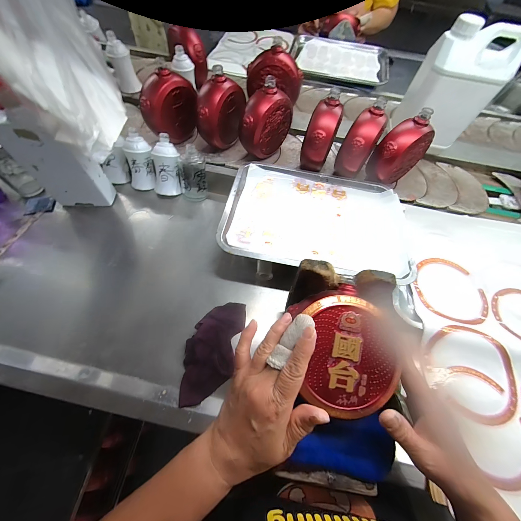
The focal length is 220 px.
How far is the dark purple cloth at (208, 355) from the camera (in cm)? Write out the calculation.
Edges: (224, 304), (197, 405)
Physical size ≈ 15.8 cm
Size in the image = √((224 − 197)² + (405 − 304)²) = 105 px
Distance from the camera = focal length × physical size / size in the image = 220 × 15.8 / 105 = 33.1 cm
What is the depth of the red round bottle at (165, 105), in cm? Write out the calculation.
Edges: (171, 70), (171, 142)
Physical size ≈ 16.5 cm
Size in the image = 142 − 70 = 72 px
Distance from the camera = focal length × physical size / size in the image = 220 × 16.5 / 72 = 50.4 cm
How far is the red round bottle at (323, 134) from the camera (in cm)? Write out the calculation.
Edges: (337, 88), (306, 170)
Physical size ≈ 19.7 cm
Size in the image = √((337 − 306)² + (170 − 88)²) = 88 px
Distance from the camera = focal length × physical size / size in the image = 220 × 19.7 / 88 = 49.2 cm
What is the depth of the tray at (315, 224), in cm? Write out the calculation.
Edges: (223, 211), (412, 244)
Physical size ≈ 37.8 cm
Size in the image = √((412 − 223)² + (244 − 211)²) = 192 px
Distance from the camera = focal length × physical size / size in the image = 220 × 37.8 / 192 = 43.3 cm
